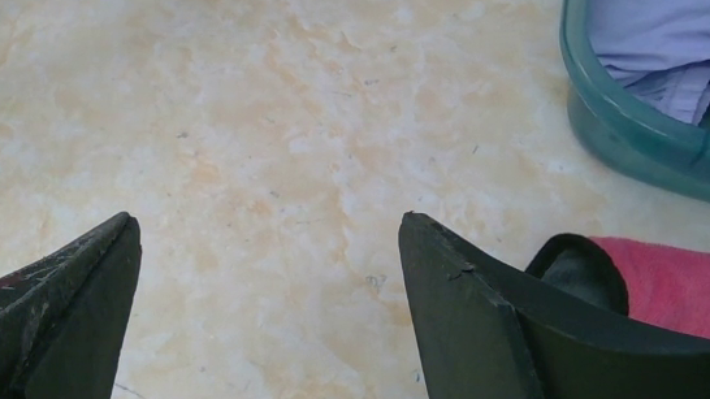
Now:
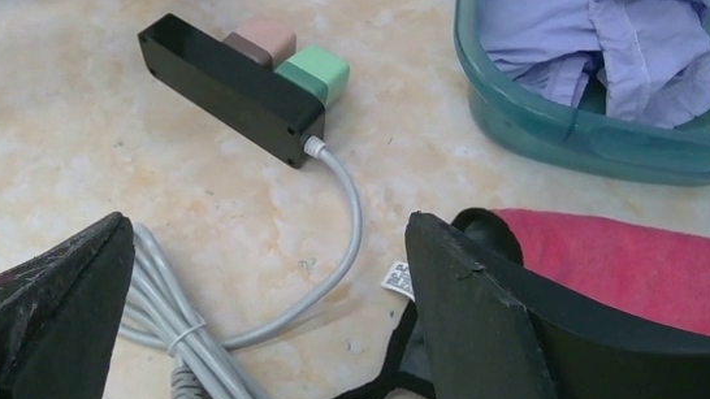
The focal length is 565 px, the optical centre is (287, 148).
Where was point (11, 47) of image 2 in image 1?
[80, 28]
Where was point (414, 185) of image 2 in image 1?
[499, 201]
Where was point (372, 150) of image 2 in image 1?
[454, 158]
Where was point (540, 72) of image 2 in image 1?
[655, 81]
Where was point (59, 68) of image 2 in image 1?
[126, 51]
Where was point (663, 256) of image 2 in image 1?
out of view
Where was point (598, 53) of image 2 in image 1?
out of view
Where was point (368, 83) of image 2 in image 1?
[453, 84]
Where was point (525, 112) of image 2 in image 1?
[644, 131]
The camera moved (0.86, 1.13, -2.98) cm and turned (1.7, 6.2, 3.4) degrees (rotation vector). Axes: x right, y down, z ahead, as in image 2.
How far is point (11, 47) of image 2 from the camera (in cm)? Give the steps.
Match in image 1: (80, 28)
Lens distortion: small
Without the rotation = (80, 28) rotated by (-1.7, -6.2, -3.4) degrees = (2, 55)
Disparity in x = 2 - 11 = -9 px, too small to triangulate
Depth by eye ≈ 48.7 cm
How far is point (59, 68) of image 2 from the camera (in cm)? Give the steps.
Match in image 1: (126, 51)
Lens distortion: small
Without the rotation = (126, 51) rotated by (-1.7, -6.2, -3.4) degrees = (53, 77)
Disparity in y = 77 - 68 = 9 px, too small to triangulate
Depth by eye ≈ 47.3 cm
